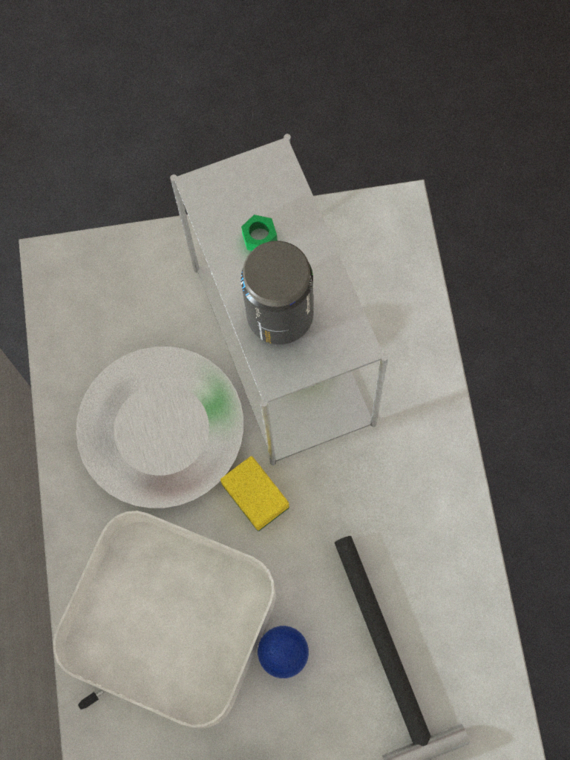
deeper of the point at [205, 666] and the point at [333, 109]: the point at [333, 109]
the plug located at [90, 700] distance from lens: 1.5 m
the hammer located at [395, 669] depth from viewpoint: 1.5 m
